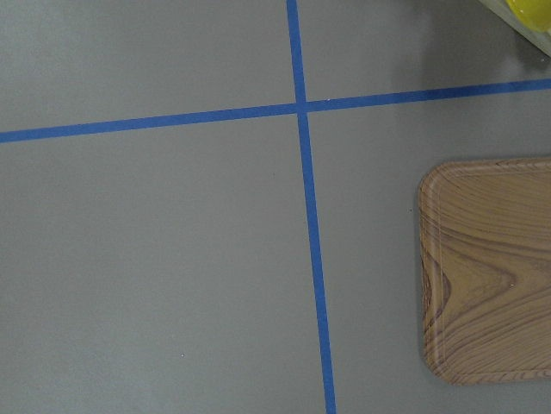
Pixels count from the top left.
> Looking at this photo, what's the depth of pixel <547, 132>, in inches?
15.4
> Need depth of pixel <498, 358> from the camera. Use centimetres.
38.5
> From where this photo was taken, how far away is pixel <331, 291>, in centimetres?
39.8
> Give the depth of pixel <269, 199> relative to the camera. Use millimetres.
393
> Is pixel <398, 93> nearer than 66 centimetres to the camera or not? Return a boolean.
True
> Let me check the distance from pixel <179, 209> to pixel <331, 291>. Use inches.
6.7
